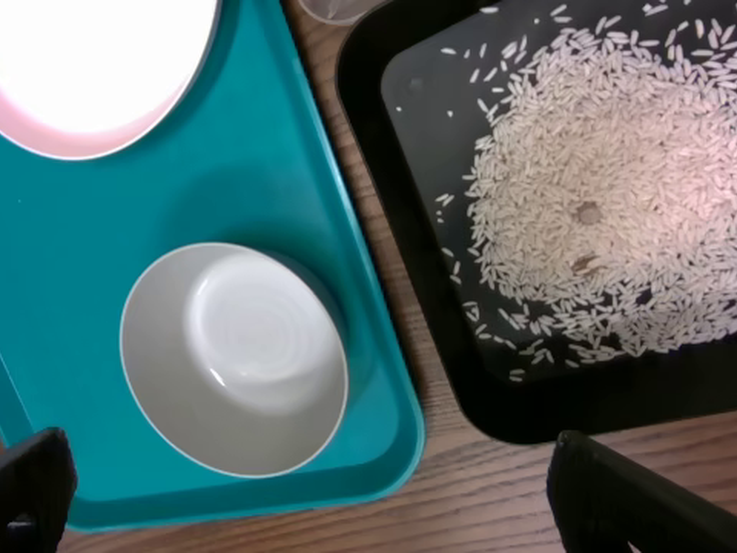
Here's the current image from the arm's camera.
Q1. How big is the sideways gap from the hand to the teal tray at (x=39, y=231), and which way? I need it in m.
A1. Looks like 0.175 meters left.

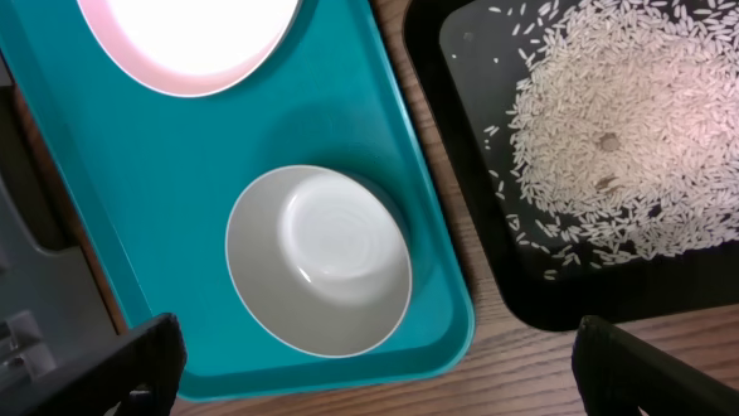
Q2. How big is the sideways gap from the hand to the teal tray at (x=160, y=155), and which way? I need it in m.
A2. Looks like 0.172 meters left.

